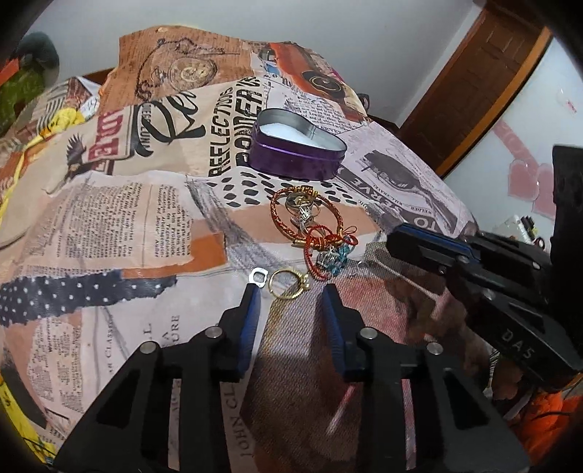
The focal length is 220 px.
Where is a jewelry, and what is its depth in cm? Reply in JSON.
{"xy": [302, 278], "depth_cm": 13.4}
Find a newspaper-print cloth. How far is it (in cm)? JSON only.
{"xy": [140, 248], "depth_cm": 12.6}
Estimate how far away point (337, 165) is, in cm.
22.0
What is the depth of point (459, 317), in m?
0.119
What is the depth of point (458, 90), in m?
1.237
